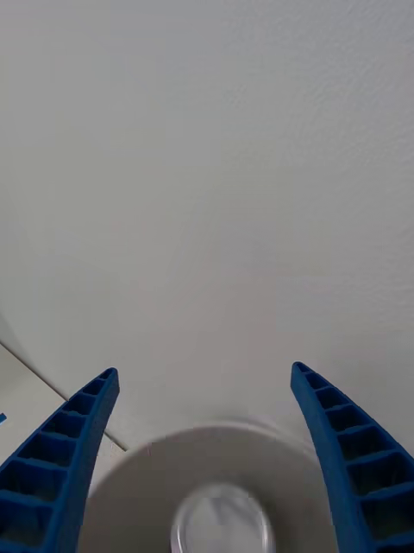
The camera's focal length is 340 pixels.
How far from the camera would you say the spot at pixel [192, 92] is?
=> Close to 0.192 m.
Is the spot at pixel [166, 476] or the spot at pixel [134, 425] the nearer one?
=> Looks like the spot at pixel [166, 476].
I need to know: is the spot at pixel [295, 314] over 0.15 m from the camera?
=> Yes
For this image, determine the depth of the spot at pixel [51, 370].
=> About 0.567 m.
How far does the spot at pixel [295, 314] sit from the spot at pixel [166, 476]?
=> Close to 0.180 m.
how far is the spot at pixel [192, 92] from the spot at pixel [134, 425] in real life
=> Estimated: 0.403 m.
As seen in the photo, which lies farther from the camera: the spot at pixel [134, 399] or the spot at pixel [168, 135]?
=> The spot at pixel [134, 399] is farther.
